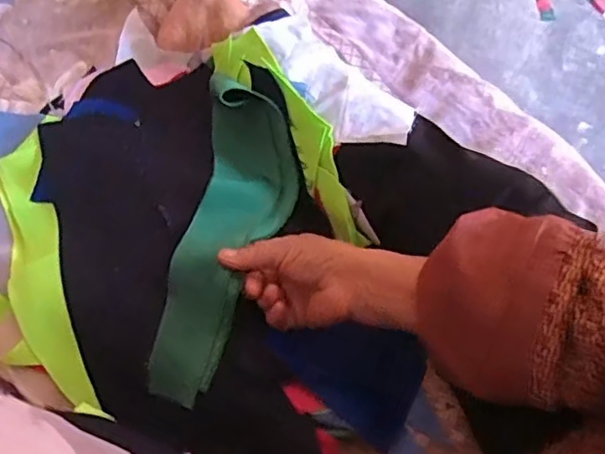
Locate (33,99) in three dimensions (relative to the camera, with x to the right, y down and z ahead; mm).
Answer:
(-280, -133, 629)

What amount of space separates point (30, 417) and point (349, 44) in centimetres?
54.1

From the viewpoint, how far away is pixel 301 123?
0.549 meters

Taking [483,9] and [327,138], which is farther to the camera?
[483,9]

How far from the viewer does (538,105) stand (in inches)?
54.17

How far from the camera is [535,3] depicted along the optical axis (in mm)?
1499

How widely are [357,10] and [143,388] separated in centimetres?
48.4

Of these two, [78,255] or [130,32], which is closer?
[78,255]

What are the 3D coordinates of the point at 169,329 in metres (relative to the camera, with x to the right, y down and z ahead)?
(-0.107, 0.083, 0.485)

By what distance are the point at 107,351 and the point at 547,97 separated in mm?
1211

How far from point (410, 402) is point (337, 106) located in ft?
0.870

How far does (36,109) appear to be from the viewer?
62.2cm

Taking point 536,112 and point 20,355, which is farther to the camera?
point 536,112

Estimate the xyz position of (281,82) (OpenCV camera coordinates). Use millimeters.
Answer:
(-20, -134, 559)

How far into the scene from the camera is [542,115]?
54.01 inches

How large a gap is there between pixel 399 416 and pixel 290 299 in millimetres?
136

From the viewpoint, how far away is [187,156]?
1.864ft

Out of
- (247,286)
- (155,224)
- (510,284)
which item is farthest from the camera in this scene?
(155,224)

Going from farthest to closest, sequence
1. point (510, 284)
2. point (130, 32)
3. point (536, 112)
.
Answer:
point (536, 112)
point (130, 32)
point (510, 284)

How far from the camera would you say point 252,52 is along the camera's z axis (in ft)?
1.910

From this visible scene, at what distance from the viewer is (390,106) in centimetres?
55.5

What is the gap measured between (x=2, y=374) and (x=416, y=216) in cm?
36.9

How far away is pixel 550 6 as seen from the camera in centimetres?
149.0
